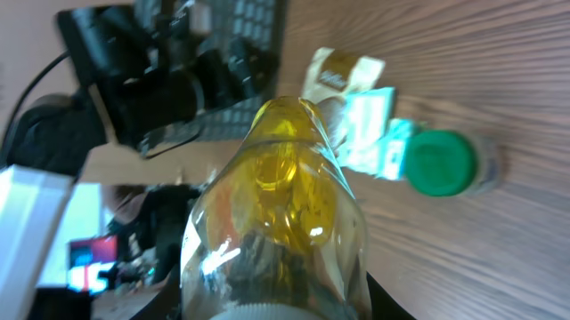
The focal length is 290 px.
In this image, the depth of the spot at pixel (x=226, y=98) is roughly 0.341 metres.
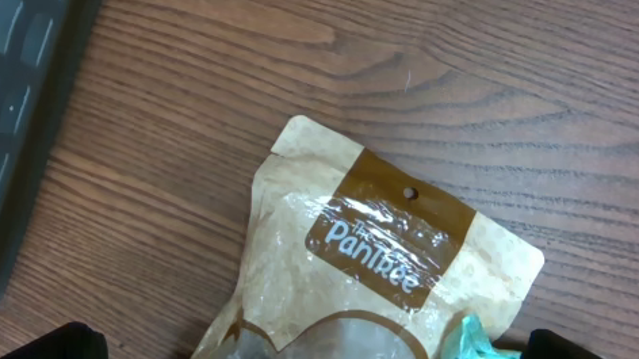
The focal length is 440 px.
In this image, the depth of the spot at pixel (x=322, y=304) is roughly 0.221 metres.
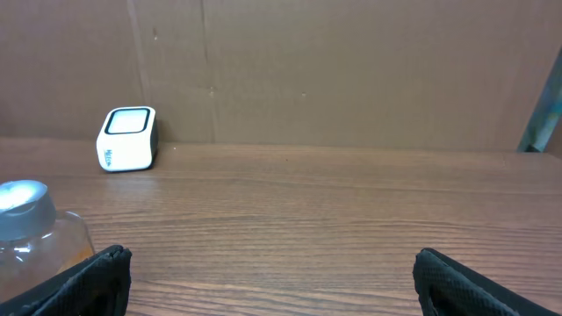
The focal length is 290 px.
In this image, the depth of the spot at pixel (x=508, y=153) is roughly 0.607 metres.
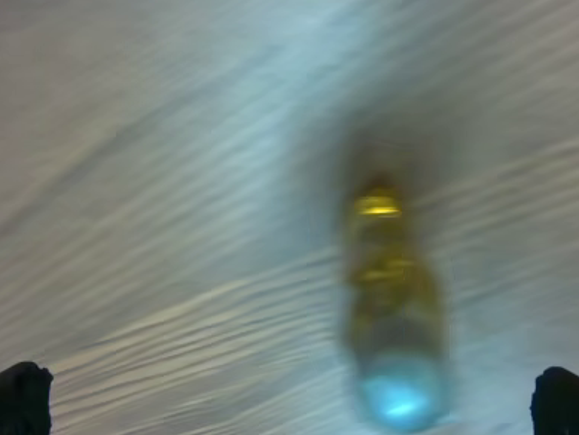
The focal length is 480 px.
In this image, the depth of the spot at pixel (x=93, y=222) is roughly 0.315 metres.
